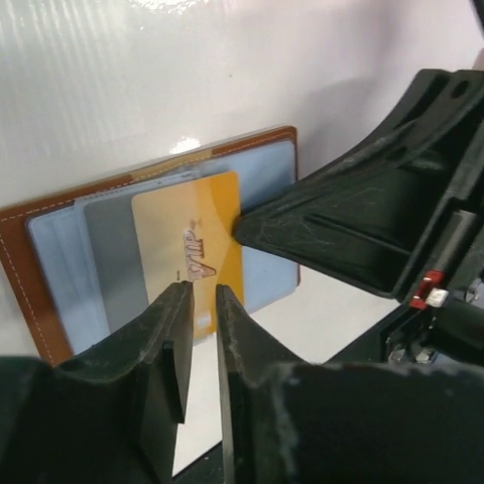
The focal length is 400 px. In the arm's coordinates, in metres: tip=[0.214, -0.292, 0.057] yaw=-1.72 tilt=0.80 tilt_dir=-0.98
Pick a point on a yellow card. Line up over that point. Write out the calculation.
Yellow card: pixel (185, 221)
Spot straight below the gripper: (142, 248)
Offset right in the image ≈ 0.023 m
Offset up in the image ≈ 0.009 m
Image right, in the arm's axes = (cos(yaw), sin(yaw)) = (cos(-1.72), sin(-1.72)) = (-0.149, -0.989)
Image up, in the arm's axes = (-sin(yaw), cos(yaw)) = (0.989, -0.149)
Move = offset right * image right + offset up * image up = 0.023 * (-0.149, -0.989) + 0.009 * (0.989, -0.149) = (0.005, -0.024) m
Target = tip + move = (0.214, -0.292) + (0.005, -0.024) = (0.219, -0.316) m
Distance to move = sqrt(0.005^2 + (-0.024)^2) = 0.025 m
Lined up before the move (within 0.02 m)? 0.025 >= 0.02, so no
